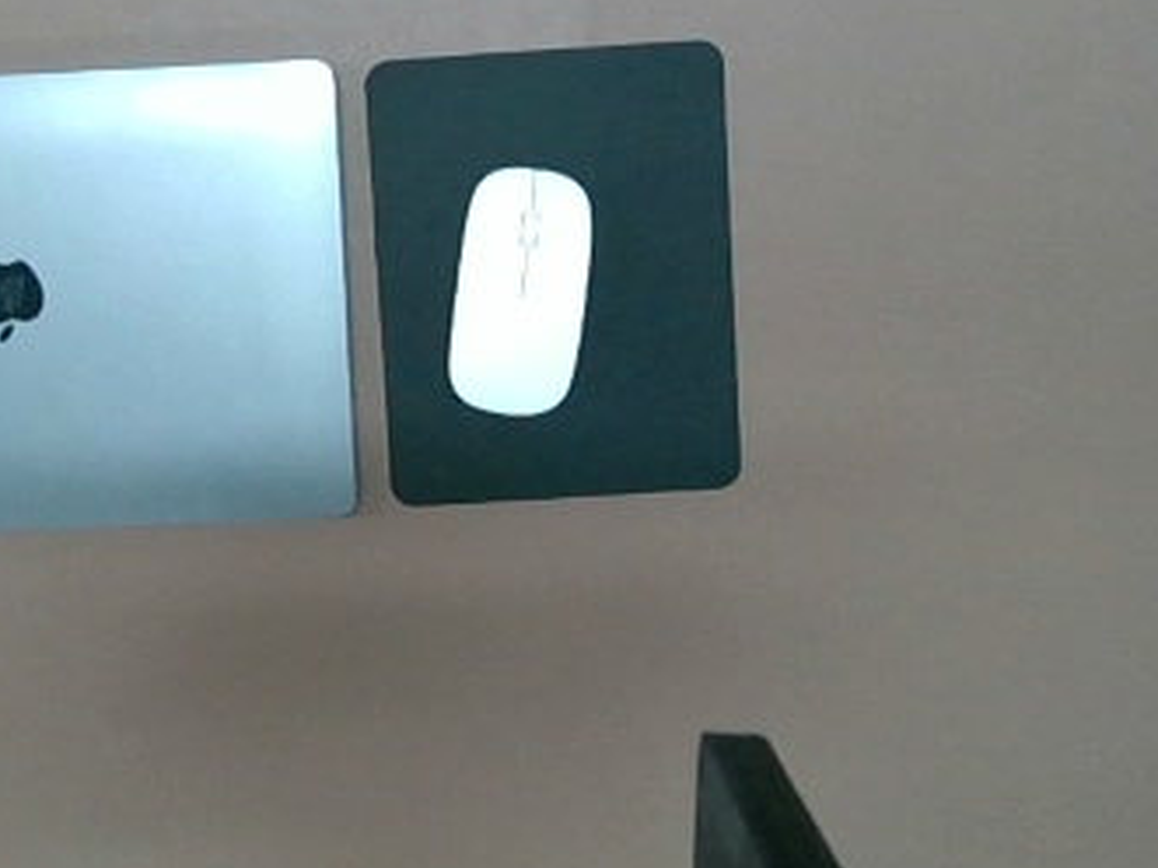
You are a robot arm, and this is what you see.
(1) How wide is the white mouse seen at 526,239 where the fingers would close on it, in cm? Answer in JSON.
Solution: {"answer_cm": 6.0}
